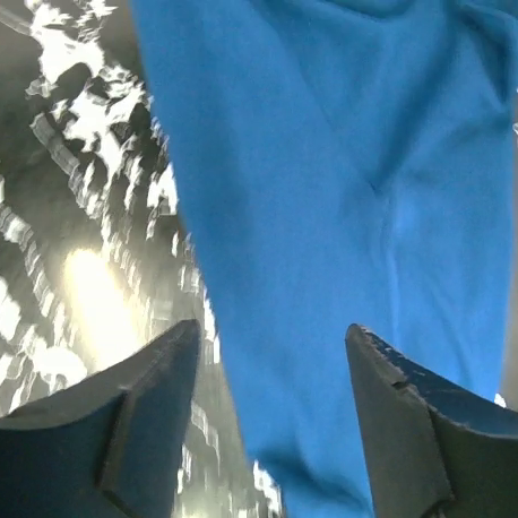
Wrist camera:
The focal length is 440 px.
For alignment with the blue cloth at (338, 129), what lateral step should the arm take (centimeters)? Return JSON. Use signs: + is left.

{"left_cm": -3.5}

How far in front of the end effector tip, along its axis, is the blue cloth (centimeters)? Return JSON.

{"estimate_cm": 14.4}

